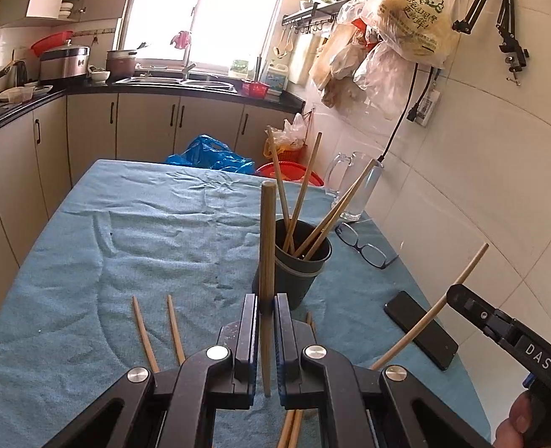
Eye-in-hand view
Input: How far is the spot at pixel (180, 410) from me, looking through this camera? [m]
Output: 0.050 m
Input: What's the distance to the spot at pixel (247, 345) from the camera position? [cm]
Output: 8.0 cm
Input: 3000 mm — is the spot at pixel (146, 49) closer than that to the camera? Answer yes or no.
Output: yes
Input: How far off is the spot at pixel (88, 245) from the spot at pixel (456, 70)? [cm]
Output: 90.5 cm
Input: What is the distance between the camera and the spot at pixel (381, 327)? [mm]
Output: 356 mm
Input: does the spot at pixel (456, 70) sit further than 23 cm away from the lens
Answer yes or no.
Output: yes
